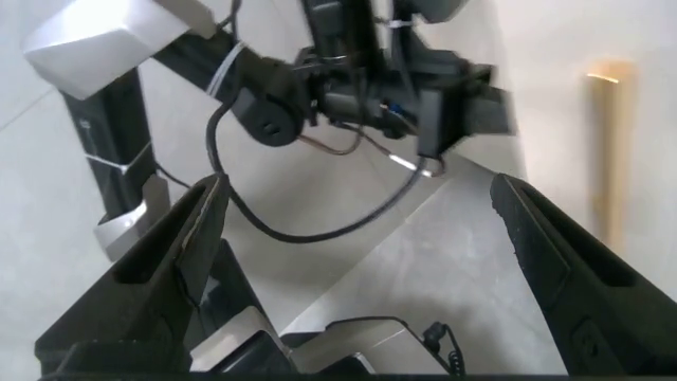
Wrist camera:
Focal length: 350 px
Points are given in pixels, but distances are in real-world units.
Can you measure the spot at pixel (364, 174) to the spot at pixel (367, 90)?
Roughly 55.7 centimeters.
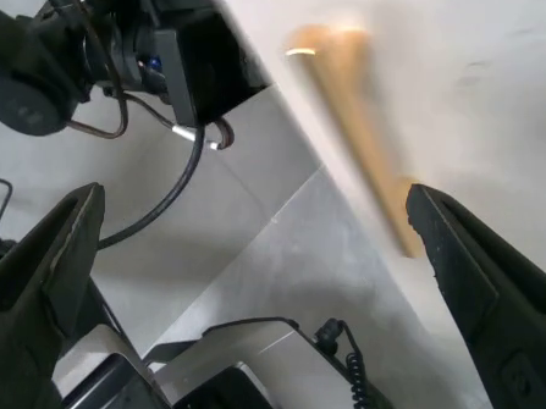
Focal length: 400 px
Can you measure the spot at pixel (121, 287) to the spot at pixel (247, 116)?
Roughly 45.3 centimeters.
